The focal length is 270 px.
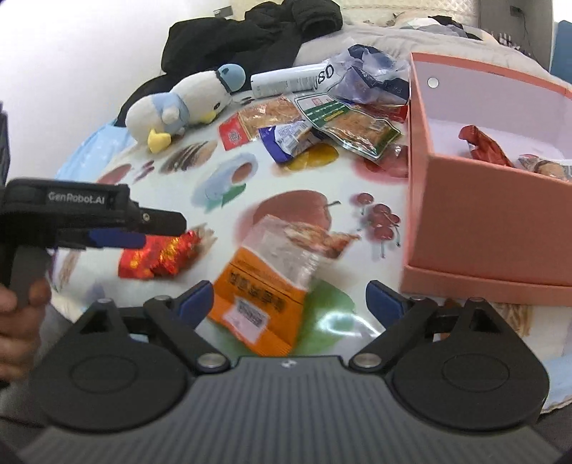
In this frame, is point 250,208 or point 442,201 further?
point 250,208

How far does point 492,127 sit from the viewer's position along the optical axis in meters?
0.330

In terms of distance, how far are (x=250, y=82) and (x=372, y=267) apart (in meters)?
0.586

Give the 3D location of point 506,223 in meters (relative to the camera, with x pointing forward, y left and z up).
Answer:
(0.109, -0.119, -0.001)

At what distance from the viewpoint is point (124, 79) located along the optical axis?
1.231 meters

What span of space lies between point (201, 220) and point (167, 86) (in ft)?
2.010

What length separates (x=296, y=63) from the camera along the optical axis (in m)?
0.615

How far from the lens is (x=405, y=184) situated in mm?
280

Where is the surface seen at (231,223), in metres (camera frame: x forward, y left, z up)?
(0.281, 0.063, -0.002)

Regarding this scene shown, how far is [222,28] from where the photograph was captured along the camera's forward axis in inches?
23.14

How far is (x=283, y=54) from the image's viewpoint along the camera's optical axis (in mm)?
613

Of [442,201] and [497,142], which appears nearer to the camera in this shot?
[442,201]

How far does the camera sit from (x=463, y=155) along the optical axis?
291 millimetres

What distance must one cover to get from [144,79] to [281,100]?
60.45 inches

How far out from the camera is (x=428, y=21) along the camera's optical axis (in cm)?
85.0

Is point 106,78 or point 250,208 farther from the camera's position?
point 106,78

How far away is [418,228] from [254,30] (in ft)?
2.429

